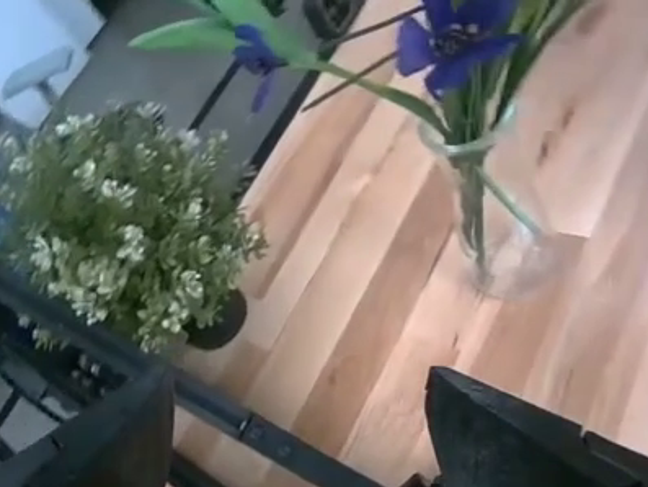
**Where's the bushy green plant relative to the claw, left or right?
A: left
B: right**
A: left

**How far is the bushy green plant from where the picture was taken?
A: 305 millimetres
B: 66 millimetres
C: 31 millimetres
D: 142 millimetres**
A: 305 millimetres

